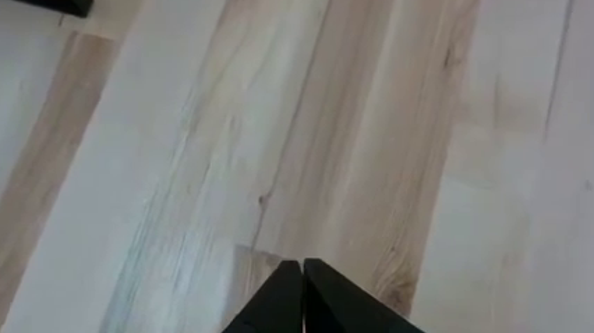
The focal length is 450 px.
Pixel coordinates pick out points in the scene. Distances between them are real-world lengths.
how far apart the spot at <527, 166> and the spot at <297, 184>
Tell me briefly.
roughly 111 mm
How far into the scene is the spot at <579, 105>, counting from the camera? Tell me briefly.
Roughly 238 mm.
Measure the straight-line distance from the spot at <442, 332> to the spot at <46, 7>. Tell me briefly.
It's about 261 mm.
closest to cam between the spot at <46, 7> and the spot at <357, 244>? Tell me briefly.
The spot at <357, 244>, by the look of it.
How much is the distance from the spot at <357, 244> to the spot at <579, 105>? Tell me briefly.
Roughly 133 mm.
